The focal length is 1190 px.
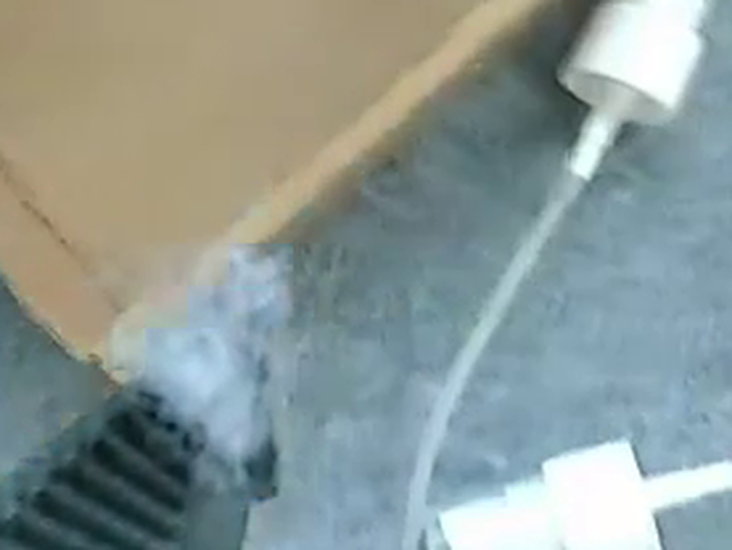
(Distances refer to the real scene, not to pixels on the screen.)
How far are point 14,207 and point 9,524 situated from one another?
0.519ft

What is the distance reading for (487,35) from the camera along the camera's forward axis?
205mm

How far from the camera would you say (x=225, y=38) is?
0.831 feet

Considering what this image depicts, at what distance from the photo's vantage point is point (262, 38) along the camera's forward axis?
0.25 metres

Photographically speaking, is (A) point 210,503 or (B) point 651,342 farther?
(B) point 651,342

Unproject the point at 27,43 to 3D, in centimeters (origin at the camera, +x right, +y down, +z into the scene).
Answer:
(-7.5, -5.1, 25.9)

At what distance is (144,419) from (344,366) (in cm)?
13.5

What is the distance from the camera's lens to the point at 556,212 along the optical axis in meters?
0.24

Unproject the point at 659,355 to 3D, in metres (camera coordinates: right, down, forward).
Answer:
(0.058, 0.016, 0.238)

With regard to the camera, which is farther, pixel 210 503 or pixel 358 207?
pixel 358 207

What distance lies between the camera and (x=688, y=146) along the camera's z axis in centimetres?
24.0

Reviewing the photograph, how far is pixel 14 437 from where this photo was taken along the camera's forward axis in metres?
0.26

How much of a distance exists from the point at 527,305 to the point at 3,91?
0.401ft

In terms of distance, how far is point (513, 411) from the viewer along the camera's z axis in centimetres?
24.2

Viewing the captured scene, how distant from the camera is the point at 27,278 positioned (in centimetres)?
21.9

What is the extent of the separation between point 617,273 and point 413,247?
41 millimetres

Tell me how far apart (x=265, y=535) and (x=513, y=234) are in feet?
0.26

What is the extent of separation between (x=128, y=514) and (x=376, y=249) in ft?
0.48

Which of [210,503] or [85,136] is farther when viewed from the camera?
[85,136]

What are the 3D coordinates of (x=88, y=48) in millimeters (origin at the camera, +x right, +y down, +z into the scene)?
(-61, -49, 258)

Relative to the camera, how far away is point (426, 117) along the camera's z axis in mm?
232
